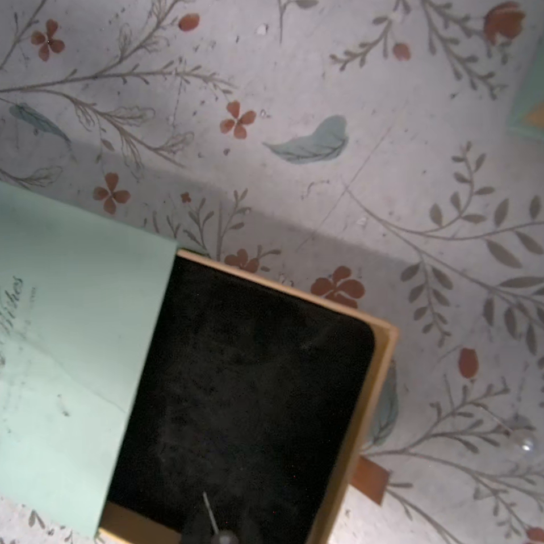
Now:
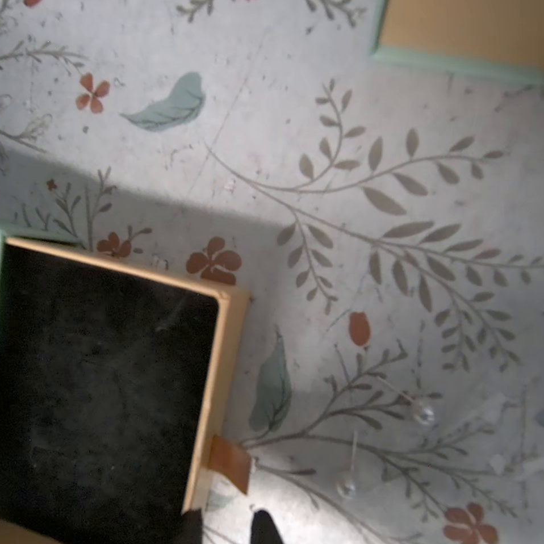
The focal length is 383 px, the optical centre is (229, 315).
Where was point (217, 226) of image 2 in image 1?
[345, 256]
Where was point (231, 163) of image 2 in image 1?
[366, 203]
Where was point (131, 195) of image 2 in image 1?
[264, 218]
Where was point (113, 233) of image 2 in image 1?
[243, 249]
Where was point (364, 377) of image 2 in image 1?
[467, 406]
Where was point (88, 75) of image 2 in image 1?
[235, 103]
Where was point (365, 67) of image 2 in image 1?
[500, 135]
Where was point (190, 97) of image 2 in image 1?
[334, 138]
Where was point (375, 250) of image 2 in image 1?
[490, 295]
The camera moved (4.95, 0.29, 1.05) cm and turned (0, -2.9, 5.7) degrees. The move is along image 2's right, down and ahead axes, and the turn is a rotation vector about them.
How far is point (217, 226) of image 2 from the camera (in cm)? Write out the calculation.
Same point in image 1: (345, 256)
Lens distortion: small, but non-square pixels can throw off triangulation
Depth by eye ≈ 12.2 cm
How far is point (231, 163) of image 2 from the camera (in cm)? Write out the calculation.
Same point in image 1: (366, 203)
Lens distortion: small, but non-square pixels can throw off triangulation
Depth by eye ≈ 11.9 cm
